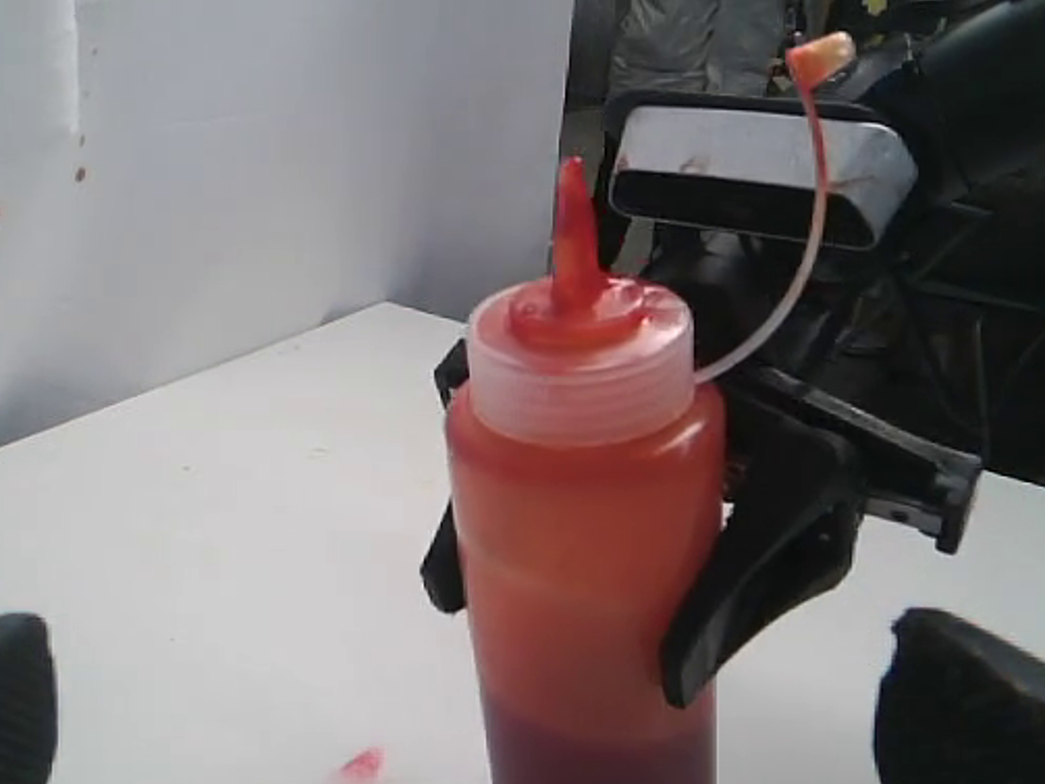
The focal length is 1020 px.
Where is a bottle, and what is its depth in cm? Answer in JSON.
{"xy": [582, 425], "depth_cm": 23.1}
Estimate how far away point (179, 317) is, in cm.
66.8
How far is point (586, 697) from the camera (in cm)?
27.0
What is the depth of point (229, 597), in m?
0.47
